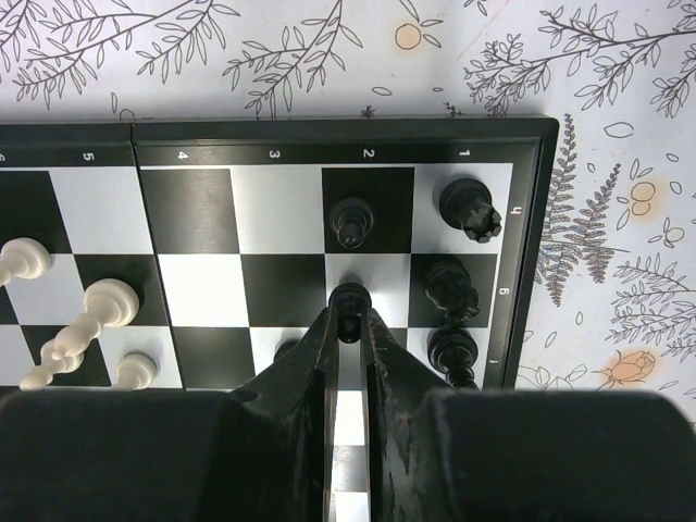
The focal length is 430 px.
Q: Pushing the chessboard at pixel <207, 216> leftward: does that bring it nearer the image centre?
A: no
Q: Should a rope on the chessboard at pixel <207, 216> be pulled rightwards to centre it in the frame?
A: yes
